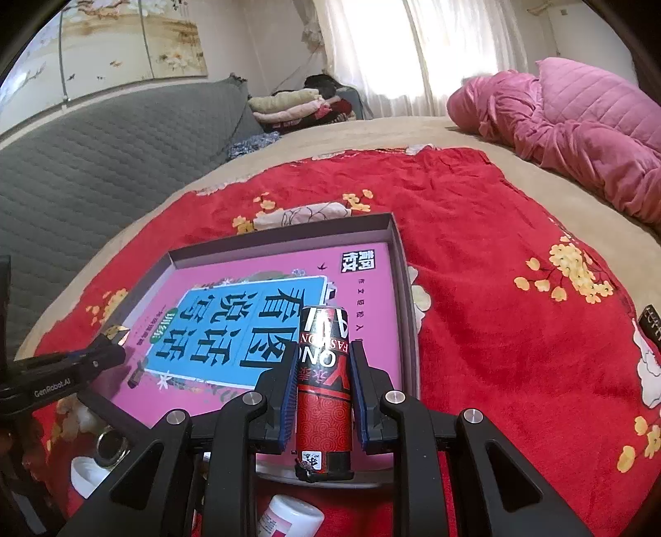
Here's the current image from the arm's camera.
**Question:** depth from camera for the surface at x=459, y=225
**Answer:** Around 25.5 cm

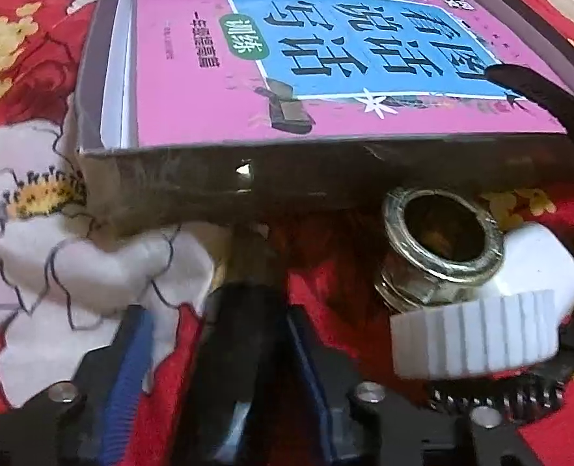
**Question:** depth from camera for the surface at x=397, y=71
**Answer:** Around 18.9 cm

